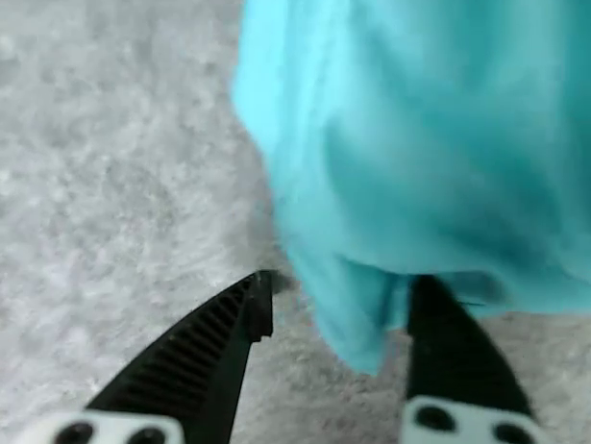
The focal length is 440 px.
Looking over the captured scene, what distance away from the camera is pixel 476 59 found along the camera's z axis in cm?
10.6

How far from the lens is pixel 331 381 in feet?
0.499

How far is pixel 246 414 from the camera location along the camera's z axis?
0.515ft

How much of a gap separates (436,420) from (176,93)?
0.095 m

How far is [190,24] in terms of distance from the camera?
10.7cm

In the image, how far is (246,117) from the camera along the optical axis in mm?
113

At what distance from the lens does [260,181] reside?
0.407 feet

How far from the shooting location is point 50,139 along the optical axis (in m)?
0.118

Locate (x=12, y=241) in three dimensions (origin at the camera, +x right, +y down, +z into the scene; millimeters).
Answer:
(-84, 6, 128)

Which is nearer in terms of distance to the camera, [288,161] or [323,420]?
[288,161]

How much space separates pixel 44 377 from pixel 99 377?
1.8 centimetres

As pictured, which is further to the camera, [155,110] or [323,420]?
[323,420]

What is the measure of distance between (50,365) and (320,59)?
5.14 inches

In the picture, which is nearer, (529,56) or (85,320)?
(529,56)

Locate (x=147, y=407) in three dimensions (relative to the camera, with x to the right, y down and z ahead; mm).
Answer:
(-27, 34, 81)

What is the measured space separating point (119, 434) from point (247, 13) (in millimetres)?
93

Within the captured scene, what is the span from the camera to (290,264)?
5.19 inches
